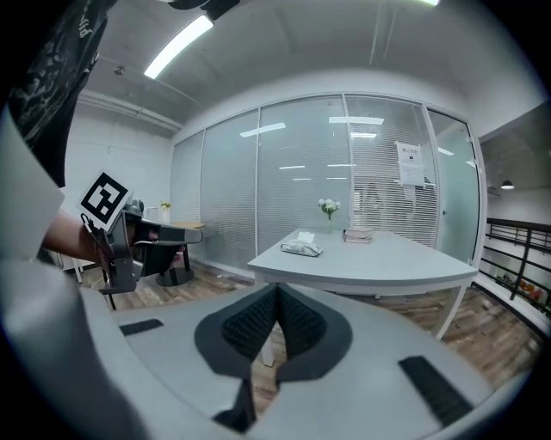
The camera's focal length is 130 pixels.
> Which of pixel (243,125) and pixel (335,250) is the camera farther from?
pixel (243,125)
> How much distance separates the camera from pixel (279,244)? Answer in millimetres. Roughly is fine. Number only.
770
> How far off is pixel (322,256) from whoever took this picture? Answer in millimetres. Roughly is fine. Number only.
578
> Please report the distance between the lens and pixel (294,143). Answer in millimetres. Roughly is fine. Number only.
1408
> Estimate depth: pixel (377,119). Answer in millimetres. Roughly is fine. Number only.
1042
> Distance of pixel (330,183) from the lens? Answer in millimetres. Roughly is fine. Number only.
1308
